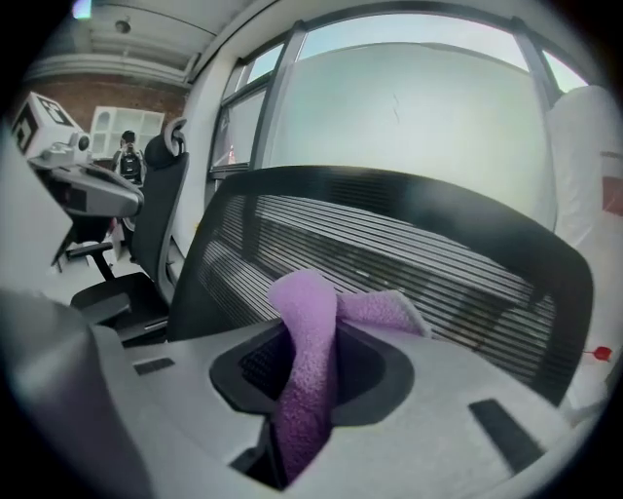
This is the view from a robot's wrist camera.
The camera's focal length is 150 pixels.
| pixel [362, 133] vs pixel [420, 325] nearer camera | pixel [420, 325] |
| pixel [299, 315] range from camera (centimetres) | 8.5 |
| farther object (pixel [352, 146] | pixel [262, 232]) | pixel [352, 146] |
